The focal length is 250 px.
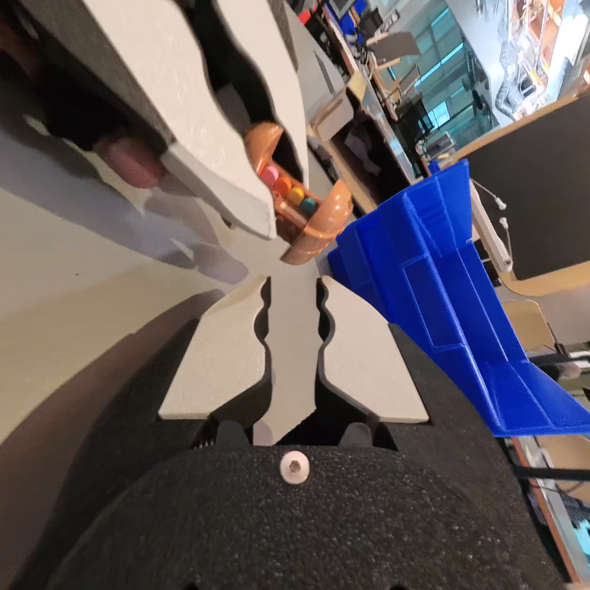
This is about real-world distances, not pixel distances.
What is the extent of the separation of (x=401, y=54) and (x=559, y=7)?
4067mm

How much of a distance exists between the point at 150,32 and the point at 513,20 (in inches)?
306.15

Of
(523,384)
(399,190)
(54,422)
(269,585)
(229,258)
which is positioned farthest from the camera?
(399,190)

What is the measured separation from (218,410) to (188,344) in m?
0.028

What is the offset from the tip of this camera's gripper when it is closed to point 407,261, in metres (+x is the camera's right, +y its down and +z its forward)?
(0.097, -0.020, 0.069)

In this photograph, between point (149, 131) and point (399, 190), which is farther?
point (399, 190)

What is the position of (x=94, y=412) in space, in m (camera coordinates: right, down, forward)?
(-0.082, 0.048, 0.101)

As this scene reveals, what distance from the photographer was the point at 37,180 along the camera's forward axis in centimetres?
11.5

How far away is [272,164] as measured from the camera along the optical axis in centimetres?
11.8

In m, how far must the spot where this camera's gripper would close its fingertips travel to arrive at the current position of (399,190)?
0.535

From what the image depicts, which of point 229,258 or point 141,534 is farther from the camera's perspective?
point 229,258

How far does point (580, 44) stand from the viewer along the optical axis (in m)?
2.852

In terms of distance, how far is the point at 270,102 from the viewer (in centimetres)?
10.4

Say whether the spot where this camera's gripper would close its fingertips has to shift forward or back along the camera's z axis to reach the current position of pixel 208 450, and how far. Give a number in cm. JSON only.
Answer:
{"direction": "back", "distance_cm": 9.2}

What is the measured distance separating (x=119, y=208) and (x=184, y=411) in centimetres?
12.8

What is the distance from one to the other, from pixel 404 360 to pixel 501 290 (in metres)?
5.450

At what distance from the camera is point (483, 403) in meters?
0.178

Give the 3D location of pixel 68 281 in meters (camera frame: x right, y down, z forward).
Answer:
(-0.100, -0.006, 0.110)

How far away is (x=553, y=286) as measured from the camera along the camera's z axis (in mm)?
456

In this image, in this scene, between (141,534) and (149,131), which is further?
(149,131)

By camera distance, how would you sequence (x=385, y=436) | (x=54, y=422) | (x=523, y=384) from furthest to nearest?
(x=523, y=384) > (x=54, y=422) > (x=385, y=436)

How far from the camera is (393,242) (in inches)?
8.87

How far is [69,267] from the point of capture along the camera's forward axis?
0.112 metres

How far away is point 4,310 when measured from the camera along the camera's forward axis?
9.3cm

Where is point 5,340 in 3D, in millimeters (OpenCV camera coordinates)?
(-106, 16, 90)

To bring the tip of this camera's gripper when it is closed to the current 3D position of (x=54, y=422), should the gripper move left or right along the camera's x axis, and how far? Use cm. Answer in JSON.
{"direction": "left", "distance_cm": 8.9}

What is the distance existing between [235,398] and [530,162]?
692 mm
